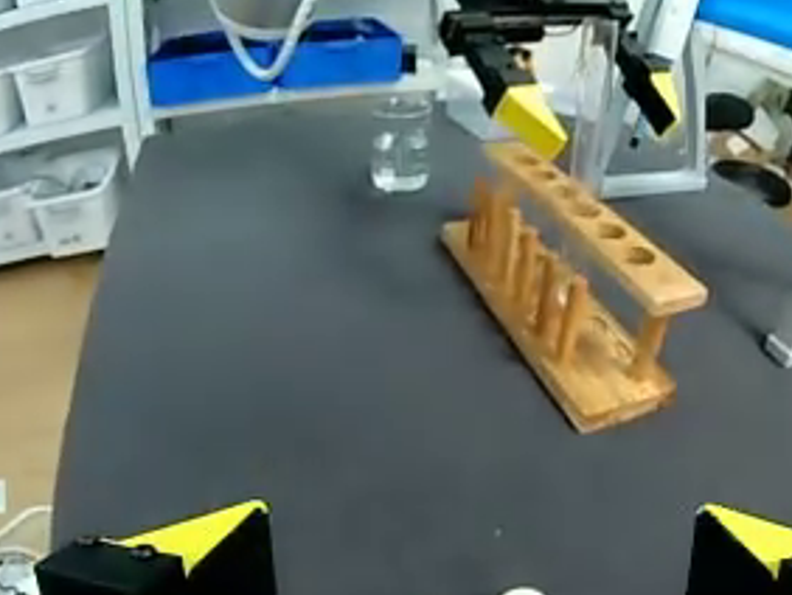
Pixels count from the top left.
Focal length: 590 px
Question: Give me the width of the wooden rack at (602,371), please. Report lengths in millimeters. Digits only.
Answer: 105

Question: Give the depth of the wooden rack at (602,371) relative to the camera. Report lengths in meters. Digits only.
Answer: 0.352

